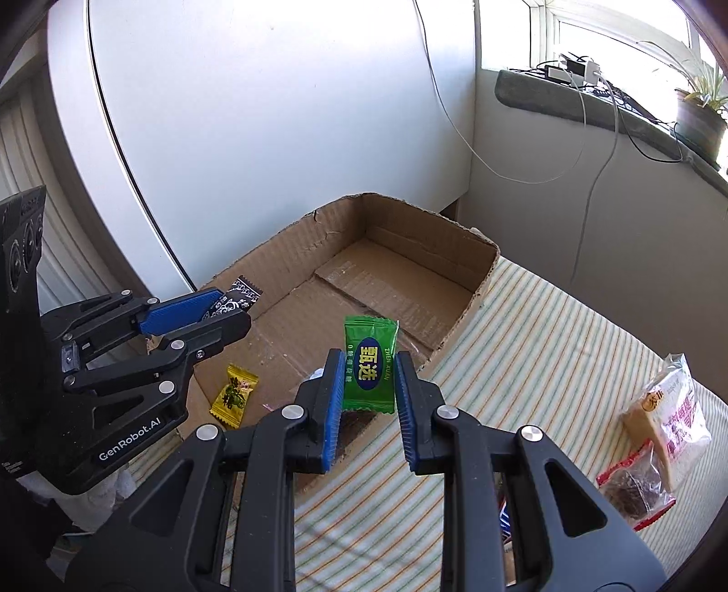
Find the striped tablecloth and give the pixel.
<546, 364>
